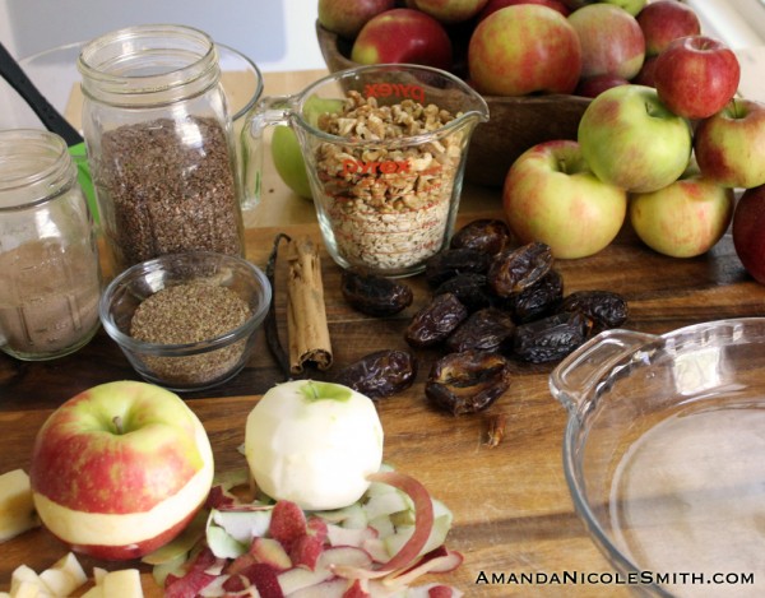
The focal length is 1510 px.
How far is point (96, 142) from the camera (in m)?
0.882
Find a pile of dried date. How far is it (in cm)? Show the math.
Position in the image: (478, 319)
Edge pixels: (338, 375), (616, 293)
Size in pixels = √((616 - 338)² + (375 - 293)²) = 290 px
True size ≈ 17.0 cm
Depth = focal length · true size / size in pixels = 1510 · 17.0 / 290 = 88.5 cm
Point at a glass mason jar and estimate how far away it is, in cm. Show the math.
Position in the image: (160, 144)
Edge pixels: (139, 27), (180, 251)
Size in pixels = √((180 - 139)² + (251 - 27)²) = 228 px
True size ≈ 13.3 cm
Depth = focal length · true size / size in pixels = 1510 · 13.3 / 228 = 88.1 cm
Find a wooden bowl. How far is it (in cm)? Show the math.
Position in the image: (500, 125)
Edge pixels: (321, 54), (574, 138)
Size in pixels = √((574 - 321)² + (138 - 54)²) = 267 px
True size ≈ 17.2 cm
Depth = focal length · true size / size in pixels = 1510 · 17.2 / 267 = 97.3 cm
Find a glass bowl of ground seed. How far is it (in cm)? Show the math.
Position in the image: (186, 316)
Edge pixels: (105, 328), (268, 306)
Size in pixels = √((268 - 105)² + (328 - 306)²) = 164 px
True size ≈ 9.4 cm
Depth = focal length · true size / size in pixels = 1510 · 9.4 / 164 = 86.5 cm
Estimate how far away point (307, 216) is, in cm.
102.6
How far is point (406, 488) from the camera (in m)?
0.774
